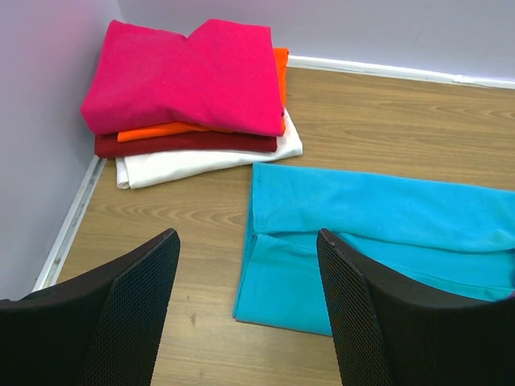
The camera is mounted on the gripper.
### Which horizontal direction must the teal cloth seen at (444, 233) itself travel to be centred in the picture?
Left

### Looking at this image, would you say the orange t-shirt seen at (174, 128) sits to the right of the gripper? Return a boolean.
False

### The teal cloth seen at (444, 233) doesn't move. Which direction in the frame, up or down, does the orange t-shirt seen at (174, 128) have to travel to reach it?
Down

